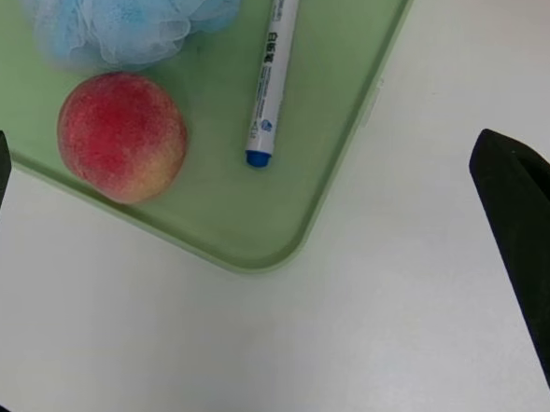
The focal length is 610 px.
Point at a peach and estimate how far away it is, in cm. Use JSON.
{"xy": [120, 124], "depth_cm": 31.7}
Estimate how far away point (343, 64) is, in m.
0.363
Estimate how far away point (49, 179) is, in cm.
39.0
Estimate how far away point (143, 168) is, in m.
0.326
